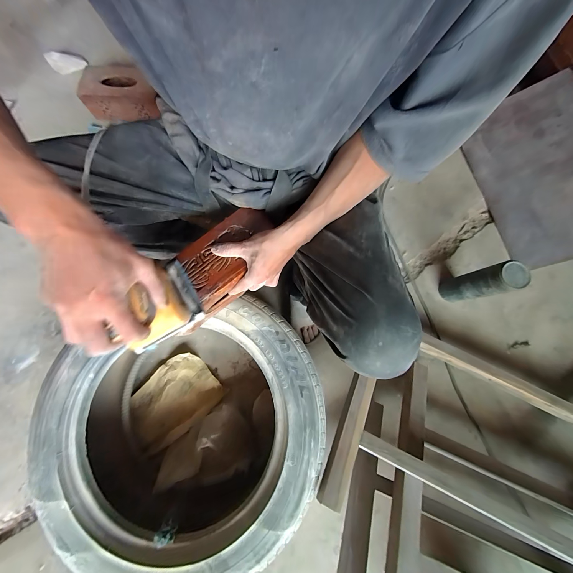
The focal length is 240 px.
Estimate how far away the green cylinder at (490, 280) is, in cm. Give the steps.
Endpoints: (438, 293), (529, 270)
Actual span ≈ 23.9 cm
Apparent span = √((529 − 438)² + (293 − 270)²) = 94 px
Depth = focal length × actual span ÷ apparent span = 240 × 23.9 ÷ 94 = 61.0 cm
